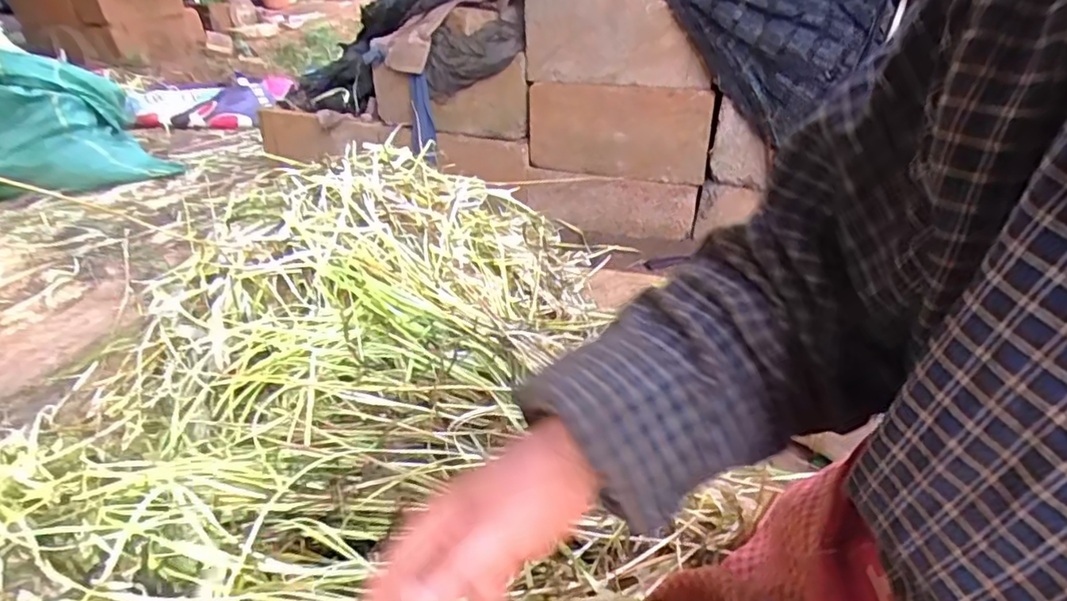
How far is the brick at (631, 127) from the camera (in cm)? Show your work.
Edges: (529, 126), (709, 137)
Real size ~ 37.1 cm
Size in pixels = sqrt((709 - 529)**2 + (137 - 126)**2) = 180 px
Focal length ~ 600 px
Depth = focal length * real size / size in pixels = 600 * 37.1 / 180 = 123.7 cm
